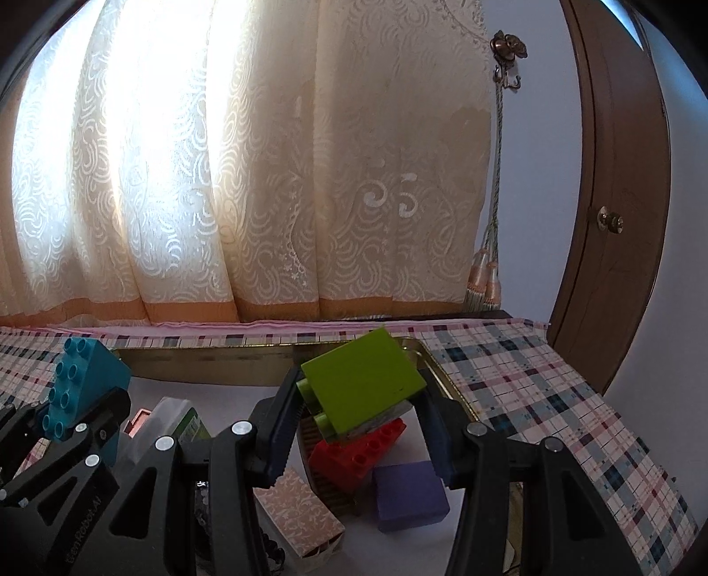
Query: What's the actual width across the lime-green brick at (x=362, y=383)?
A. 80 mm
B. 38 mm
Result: B. 38 mm
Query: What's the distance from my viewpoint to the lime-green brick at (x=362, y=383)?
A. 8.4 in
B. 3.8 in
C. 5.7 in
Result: B. 3.8 in
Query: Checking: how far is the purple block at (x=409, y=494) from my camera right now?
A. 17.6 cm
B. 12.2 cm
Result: B. 12.2 cm
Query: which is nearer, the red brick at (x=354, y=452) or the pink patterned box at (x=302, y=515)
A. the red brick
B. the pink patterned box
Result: B. the pink patterned box
